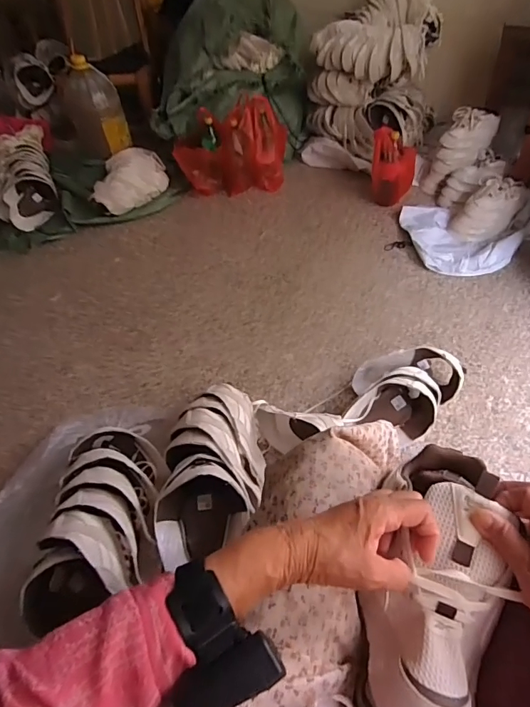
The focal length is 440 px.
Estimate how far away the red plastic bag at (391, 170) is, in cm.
150.2
